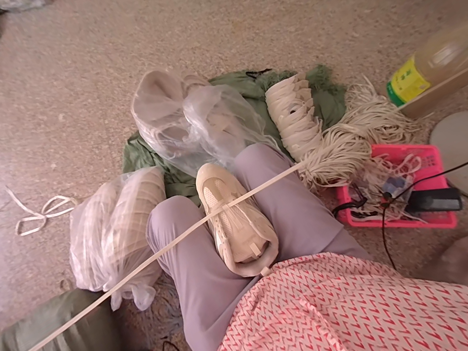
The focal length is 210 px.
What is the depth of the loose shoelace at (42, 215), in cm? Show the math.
Edge pixels: (6, 190), (78, 202)
Actual size ≈ 29.2 cm
Size in pixels = sqrt((78 - 6)^2 + (202 - 190)^2) = 73 px
Distance = focal length * actual size / size in pixels = 210 * 29.2 / 73 = 84.0 cm
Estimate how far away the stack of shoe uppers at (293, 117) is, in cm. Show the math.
Edge pixels: (281, 80), (312, 149)
Actual size ≈ 30.3 cm
Size in pixels = sqrt((312 - 281)^2 + (149 - 80)^2) = 76 px
Distance = focal length * actual size / size in pixels = 210 * 30.3 / 76 = 83.7 cm
